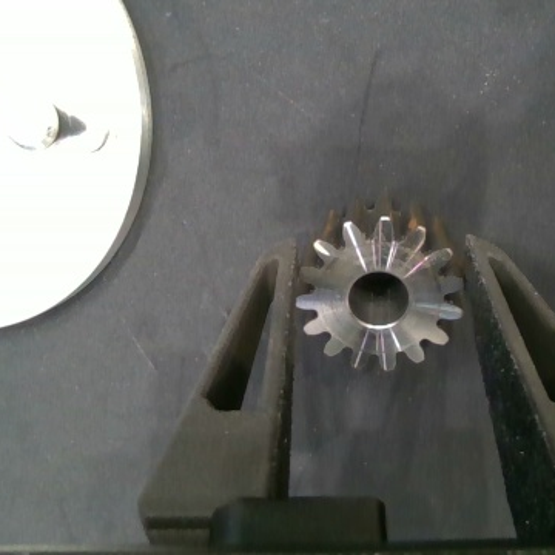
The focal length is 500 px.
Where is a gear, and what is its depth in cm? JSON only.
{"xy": [380, 302], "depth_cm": 12.4}
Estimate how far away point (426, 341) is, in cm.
15.2
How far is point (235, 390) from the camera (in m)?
0.089
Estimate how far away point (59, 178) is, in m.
0.146
